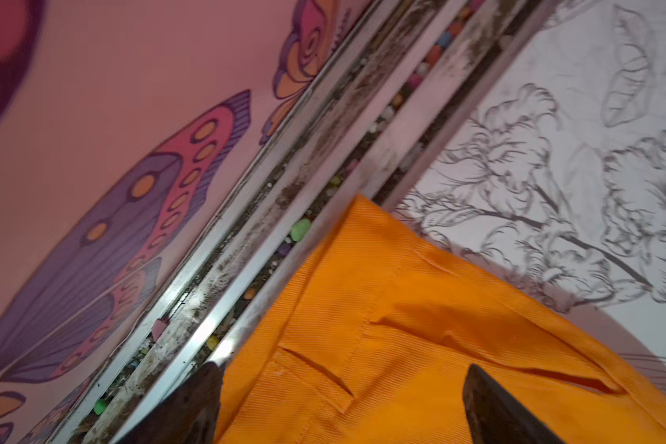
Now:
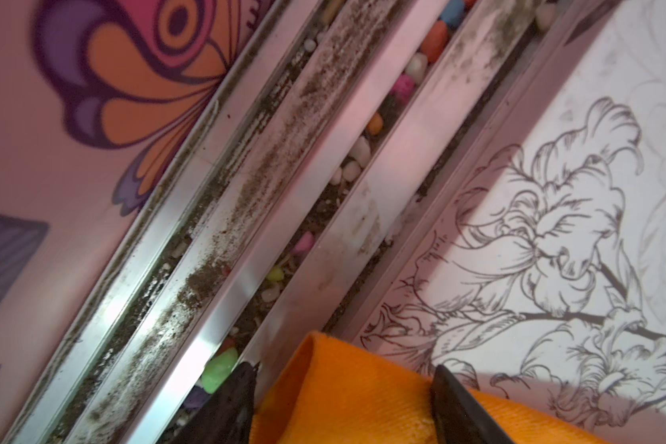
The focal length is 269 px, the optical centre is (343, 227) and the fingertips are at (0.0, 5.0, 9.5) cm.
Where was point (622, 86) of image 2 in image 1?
[541, 77]
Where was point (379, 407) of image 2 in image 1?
[389, 234]
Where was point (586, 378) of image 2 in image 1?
[532, 267]
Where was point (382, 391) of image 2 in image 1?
[391, 228]
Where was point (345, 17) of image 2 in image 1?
[385, 45]
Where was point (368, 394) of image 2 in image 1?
[382, 228]
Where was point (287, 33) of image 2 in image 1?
[351, 54]
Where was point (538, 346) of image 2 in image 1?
[493, 235]
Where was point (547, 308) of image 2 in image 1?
[499, 209]
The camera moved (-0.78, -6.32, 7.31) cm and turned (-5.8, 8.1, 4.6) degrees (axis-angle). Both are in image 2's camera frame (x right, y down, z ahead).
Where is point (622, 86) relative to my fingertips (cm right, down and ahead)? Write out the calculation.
Match in image 1: (541, 77)
Lens distortion: small
Corrected for the turn = (541, 77) rotated by (5.8, -8.1, -4.6) degrees = (485, 40)
Disparity in x = 485 - 622 = -137 px
Pixels from centre = 485 - 343 = 142 px
Depth = (focal length * move right - pixels from centre * move ahead) / disparity = (269 * (-0.78) - 142 * 7.31) / (-137) = (-209.82 - 1038.02) / (-137) = -1247.84 / (-137) = 9.1 cm
Right of the camera ≈ 9.5 cm
Down from the camera ≈ -4.5 cm
Offset = (right, down, depth) - fingertips = (9.5, -4.5, 9.1) - (0.0, 5.0, 9.5) = (9.5, -9.5, -0.4) cm
Between the fingers? no
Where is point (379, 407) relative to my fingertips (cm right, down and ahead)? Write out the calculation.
Match in image 1: (389, 234)
Lens distortion: small
Corrected for the turn = (389, 234) rotated by (5.8, -8.1, -4.6) degrees = (350, 205)
Disparity in y = 205 - 407 = -202 px
Pixels from centre = 205 - 227 = -22 px
Depth = (focal length * move down - pixels from centre * move ahead) / disparity = (269 * (-6.32) - (-22) * 7.31) / (-202) = (-1700.08 - (-160.82)) / (-202) = -1539.26 / (-202) = 7.6 cm
Right of the camera ≈ 1.0 cm
Down from the camera ≈ 4.8 cm
Offset = (right, down, depth) - fingertips = (1.0, 4.8, 7.6) - (0.0, 5.0, 9.5) = (1.0, -0.2, -1.9) cm
Between the fingers? maybe
